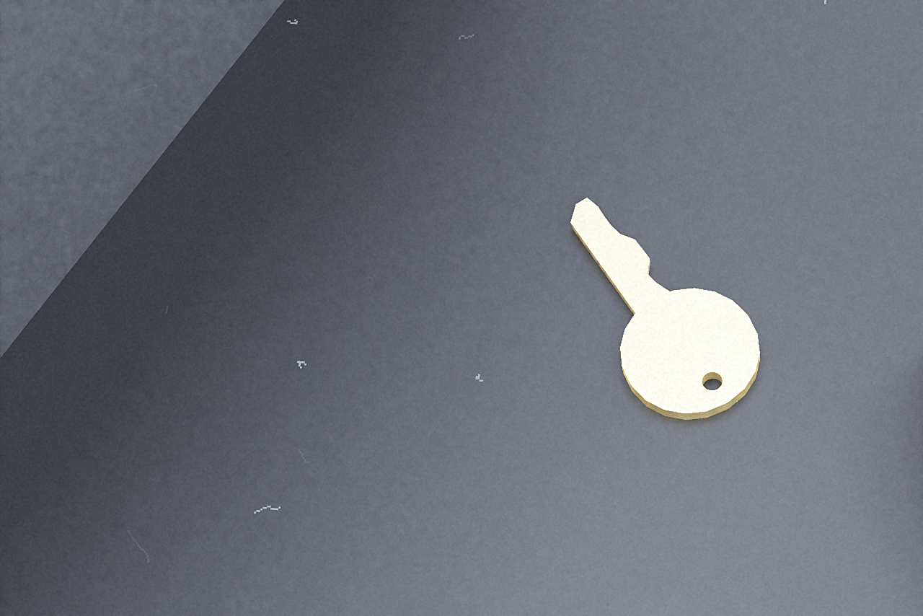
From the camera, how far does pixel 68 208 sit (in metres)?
0.517

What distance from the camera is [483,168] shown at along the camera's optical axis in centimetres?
52.8

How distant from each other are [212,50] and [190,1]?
0.76 inches

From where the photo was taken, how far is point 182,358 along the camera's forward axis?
1.696 feet

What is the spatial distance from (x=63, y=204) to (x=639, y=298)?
0.117 metres

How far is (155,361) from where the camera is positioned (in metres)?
0.517

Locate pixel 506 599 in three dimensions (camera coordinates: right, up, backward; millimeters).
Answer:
(9, -55, -484)

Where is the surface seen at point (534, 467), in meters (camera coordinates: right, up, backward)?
(0.014, -0.031, -0.496)

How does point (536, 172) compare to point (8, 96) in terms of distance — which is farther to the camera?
point (536, 172)

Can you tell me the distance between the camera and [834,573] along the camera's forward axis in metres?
0.478

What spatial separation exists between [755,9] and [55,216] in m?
0.151

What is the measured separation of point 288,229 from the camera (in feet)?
1.730

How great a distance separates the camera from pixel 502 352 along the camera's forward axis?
50.8 cm

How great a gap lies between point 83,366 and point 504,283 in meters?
0.087

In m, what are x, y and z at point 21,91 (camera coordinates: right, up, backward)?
(-0.083, 0.041, -0.483)

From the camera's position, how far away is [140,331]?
52.1cm

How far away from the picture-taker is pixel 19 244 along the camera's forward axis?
1.666ft

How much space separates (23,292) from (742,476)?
0.149 metres

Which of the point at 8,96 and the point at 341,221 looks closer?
the point at 8,96

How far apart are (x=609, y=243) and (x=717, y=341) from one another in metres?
0.031
